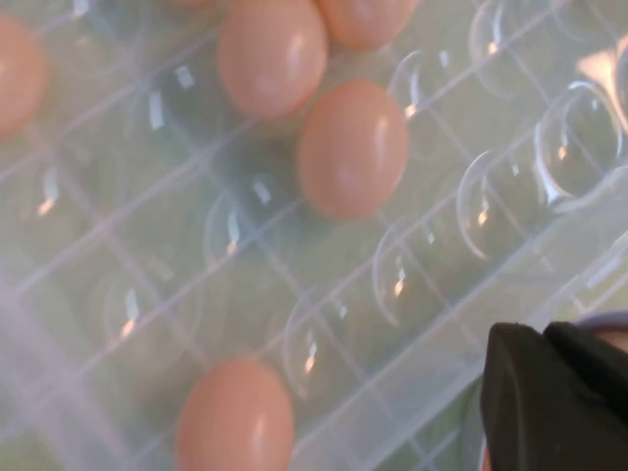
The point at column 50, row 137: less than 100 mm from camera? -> No
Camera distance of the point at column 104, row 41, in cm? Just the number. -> 25.3
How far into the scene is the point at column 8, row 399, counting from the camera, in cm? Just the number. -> 23.0
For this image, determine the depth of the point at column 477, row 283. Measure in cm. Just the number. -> 26.0
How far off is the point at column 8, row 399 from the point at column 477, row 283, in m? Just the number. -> 0.195
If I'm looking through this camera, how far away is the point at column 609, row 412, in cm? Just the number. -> 8.1
